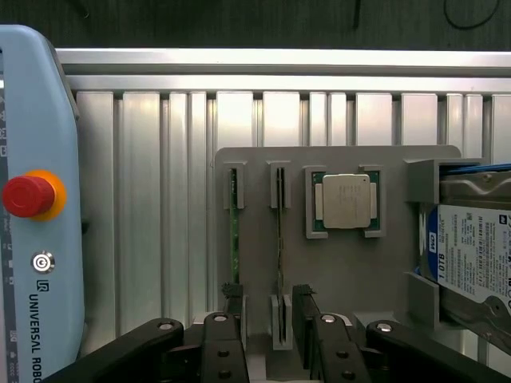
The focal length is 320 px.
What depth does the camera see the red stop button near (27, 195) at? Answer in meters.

0.209

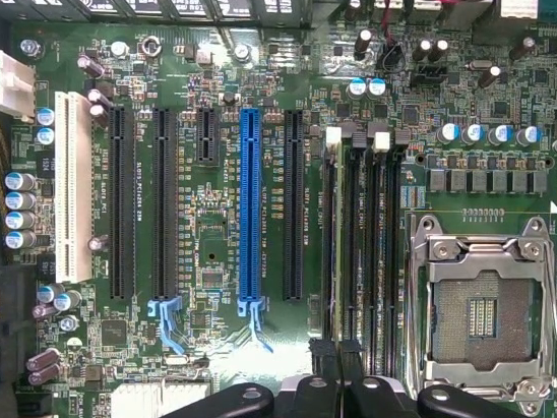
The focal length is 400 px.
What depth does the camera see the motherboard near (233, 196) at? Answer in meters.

0.198

